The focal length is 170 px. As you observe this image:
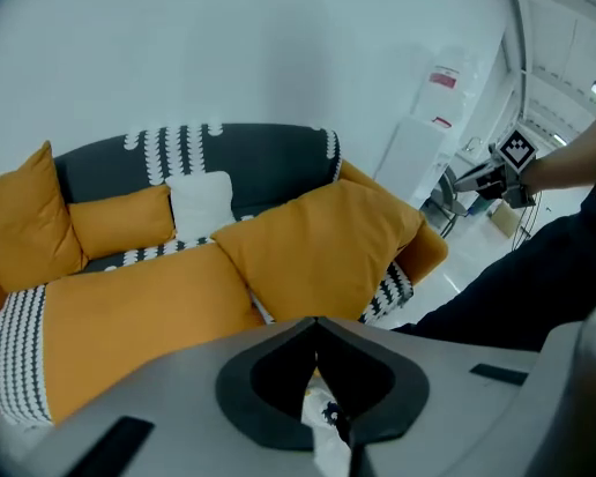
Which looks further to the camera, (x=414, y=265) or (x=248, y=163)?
(x=248, y=163)

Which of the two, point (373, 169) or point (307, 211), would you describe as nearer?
point (307, 211)

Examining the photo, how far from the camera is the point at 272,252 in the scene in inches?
14.12

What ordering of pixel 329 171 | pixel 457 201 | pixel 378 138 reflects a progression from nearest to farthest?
pixel 329 171 → pixel 378 138 → pixel 457 201

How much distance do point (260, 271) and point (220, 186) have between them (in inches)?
14.27

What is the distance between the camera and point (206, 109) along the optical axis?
0.46 meters

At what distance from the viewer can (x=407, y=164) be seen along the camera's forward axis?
2.735 ft

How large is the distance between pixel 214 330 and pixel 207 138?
21.15 inches

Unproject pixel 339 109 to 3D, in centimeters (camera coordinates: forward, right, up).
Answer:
(64.5, 17.3, 57.4)

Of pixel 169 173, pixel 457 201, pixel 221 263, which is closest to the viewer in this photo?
pixel 221 263

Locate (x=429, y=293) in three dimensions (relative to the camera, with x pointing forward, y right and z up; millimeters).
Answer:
(1305, 1178, -522)

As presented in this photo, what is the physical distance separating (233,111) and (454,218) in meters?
1.89

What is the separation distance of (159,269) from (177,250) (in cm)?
17.7

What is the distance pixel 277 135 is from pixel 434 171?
88.3cm

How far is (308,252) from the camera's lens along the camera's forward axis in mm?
353

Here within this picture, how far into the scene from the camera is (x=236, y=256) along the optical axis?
0.36m

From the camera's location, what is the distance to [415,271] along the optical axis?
0.52 m

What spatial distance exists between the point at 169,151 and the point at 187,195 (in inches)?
5.96

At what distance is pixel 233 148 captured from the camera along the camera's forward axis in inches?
20.96

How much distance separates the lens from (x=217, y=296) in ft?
1.00

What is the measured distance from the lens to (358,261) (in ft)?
1.11

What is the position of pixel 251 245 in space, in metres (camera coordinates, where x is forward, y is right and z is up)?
(0.373, -0.101, -0.015)

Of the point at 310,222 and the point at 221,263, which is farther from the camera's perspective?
the point at 310,222
